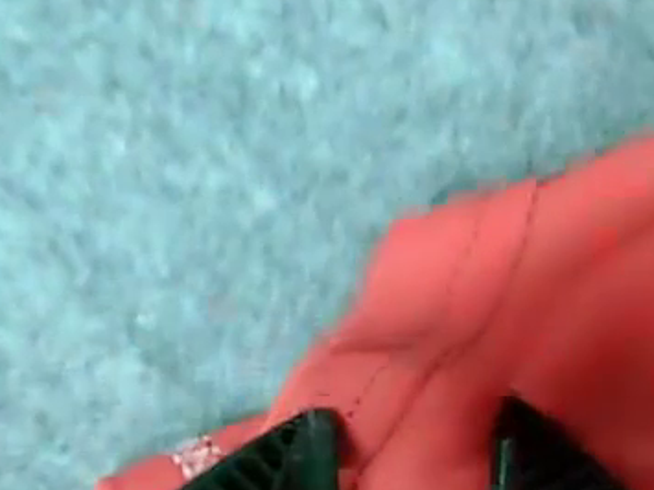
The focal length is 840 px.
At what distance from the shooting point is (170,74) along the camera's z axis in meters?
0.105

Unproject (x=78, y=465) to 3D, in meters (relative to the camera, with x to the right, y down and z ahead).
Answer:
(-0.037, 0.032, 0.124)

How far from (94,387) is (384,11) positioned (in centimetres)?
6.5

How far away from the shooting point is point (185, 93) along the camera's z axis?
10.6 cm

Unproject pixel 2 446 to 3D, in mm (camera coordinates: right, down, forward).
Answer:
(-47, 29, 123)

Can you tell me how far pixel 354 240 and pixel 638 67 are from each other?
1.63 inches

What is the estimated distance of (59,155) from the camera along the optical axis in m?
0.109

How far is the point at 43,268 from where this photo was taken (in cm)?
11.4

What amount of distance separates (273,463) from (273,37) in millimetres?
55

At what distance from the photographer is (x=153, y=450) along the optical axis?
0.123 metres

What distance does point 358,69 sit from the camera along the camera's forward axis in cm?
10.5

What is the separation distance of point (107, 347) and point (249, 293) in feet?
0.070

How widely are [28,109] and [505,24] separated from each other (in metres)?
0.059

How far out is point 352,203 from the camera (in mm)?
110

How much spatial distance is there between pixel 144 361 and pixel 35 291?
0.056 feet

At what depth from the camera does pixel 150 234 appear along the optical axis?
11.2 centimetres

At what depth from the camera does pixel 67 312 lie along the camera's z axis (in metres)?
0.116

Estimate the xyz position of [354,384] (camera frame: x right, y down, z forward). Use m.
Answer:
(0.004, 0.020, 0.117)
